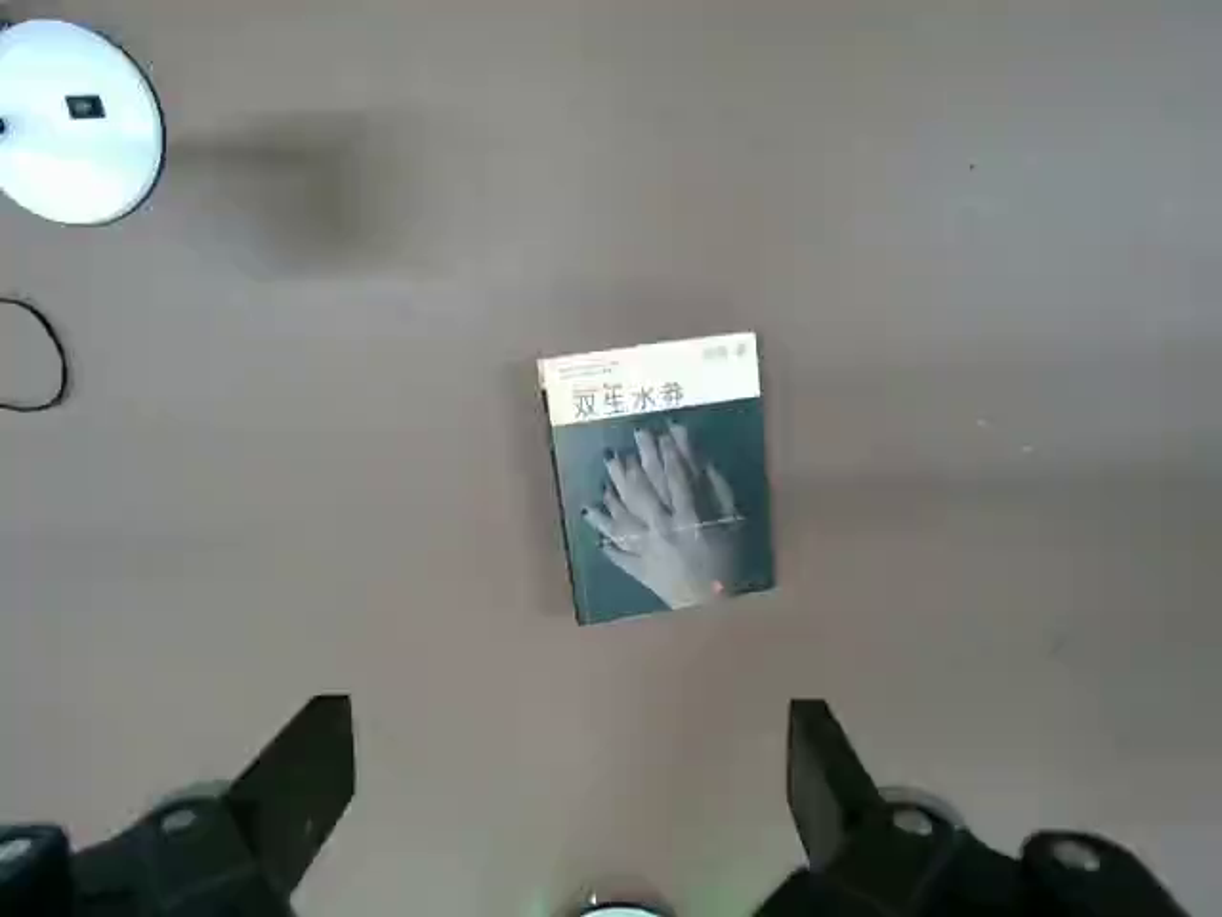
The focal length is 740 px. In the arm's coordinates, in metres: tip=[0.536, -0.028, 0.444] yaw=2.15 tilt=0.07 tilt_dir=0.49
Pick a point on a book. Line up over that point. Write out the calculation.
Book: pixel (659, 463)
Spot straight below the gripper: (615, 431)
Gap right in the picture: about 0.034 m
Gap up in the picture: about -0.025 m
Picture right, in the arm's axes = (cos(yaw), sin(yaw)) = (cos(2.15), sin(2.15)) = (-0.547, 0.837)
Picture up, in the arm's axes = (-sin(yaw), cos(yaw)) = (-0.837, -0.547)
Move = gap right * picture right + gap up * picture up = 0.034 * (-0.547, 0.837) + (-0.025) * (-0.837, -0.547) = (0.002, 0.042) m
New position = tip + move = (0.536, -0.028) + (0.002, 0.042) = (0.538, 0.014) m
Length of the move = sqrt(0.002^2 + 0.042^2) = 0.042 m
Lined up before moving (within 0.02 m)? 0.042 >= 0.02, so no
